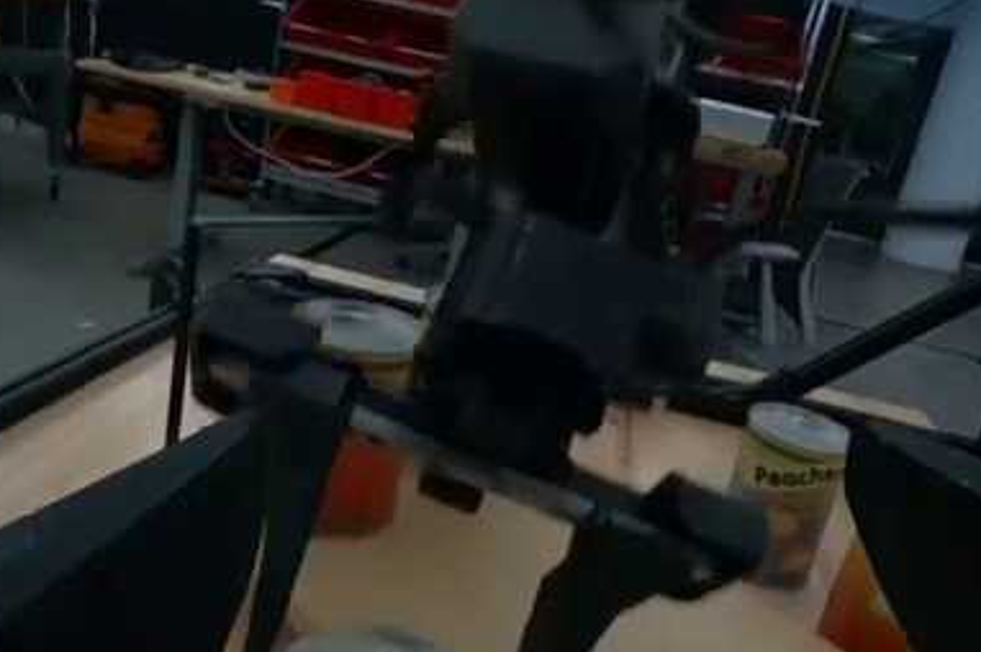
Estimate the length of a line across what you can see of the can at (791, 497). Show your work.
Real span ~ 6.0 cm
Edge pixels: (733, 484), (830, 507)
Span in the image = sqrt((830 - 733)**2 + (507 - 484)**2) = 100 px
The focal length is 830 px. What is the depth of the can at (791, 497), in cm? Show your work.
Distance from the camera = focal length * real span / span in the image = 830 * 6.0 / 100 = 49.8 cm
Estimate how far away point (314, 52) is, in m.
3.675
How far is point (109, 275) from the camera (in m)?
3.253
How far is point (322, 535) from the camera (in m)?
0.396
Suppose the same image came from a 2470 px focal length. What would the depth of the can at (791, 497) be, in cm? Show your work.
Distance from the camera = focal length * real span / span in the image = 2470 * 6.0 / 100 = 148.2 cm
